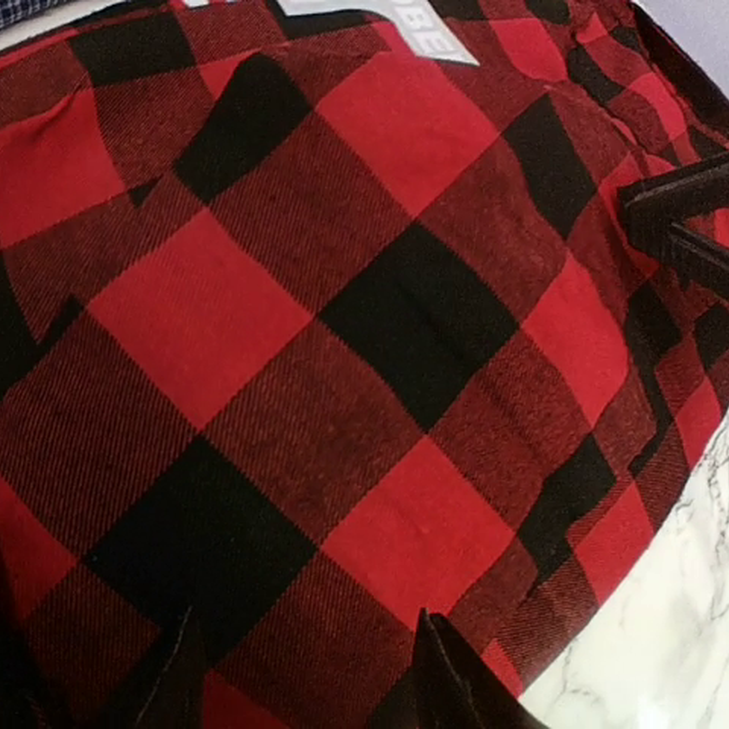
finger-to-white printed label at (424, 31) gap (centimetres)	21.1
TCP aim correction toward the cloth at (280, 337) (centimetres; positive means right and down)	-0.7, -4.6
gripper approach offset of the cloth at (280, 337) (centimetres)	4.7
